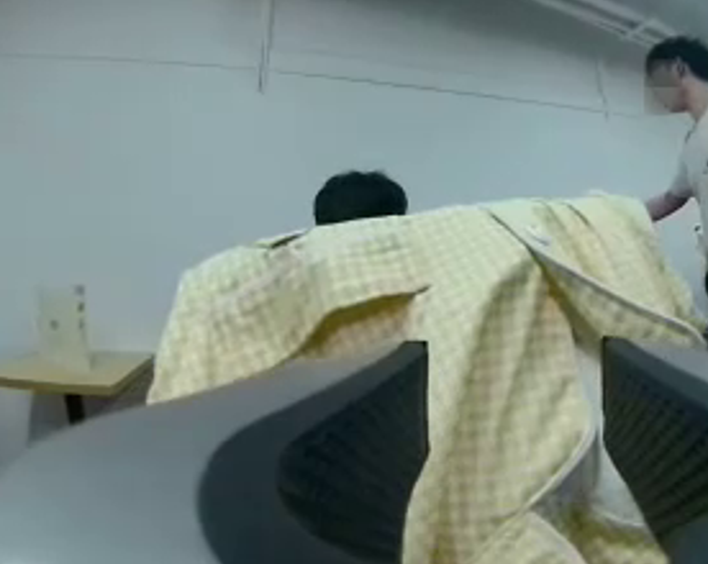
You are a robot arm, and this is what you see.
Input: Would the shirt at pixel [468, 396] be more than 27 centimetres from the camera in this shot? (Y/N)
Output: N.
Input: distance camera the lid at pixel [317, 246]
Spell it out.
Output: Not visible.
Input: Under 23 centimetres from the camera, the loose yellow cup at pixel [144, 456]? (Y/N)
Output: Not in the image.
